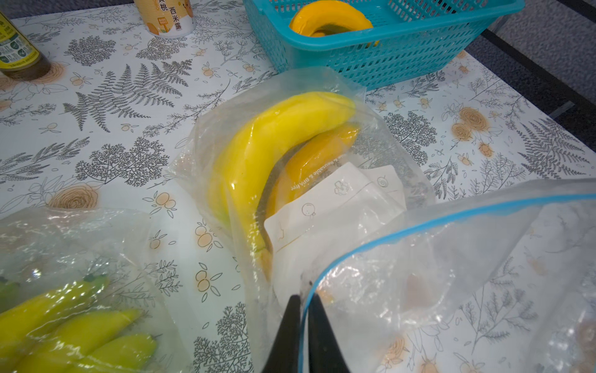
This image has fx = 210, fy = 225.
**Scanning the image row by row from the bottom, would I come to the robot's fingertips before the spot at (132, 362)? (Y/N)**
N.

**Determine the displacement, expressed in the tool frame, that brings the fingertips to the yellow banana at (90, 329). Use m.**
0.138 metres to the left, 0.052 metres down and 0.020 metres forward.

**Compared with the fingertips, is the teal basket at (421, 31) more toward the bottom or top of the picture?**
Top.

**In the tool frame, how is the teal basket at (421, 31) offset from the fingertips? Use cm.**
12.3 centimetres to the right, 12.2 centimetres up and 19.5 centimetres forward.

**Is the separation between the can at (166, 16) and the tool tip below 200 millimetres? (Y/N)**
N.

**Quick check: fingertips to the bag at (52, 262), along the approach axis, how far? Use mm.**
63 millimetres.

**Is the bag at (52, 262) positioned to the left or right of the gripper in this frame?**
Left.

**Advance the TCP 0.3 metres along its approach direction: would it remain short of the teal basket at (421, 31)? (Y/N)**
N.

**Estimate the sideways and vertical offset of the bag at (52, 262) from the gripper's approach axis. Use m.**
0.202 metres to the left and 0.041 metres down.

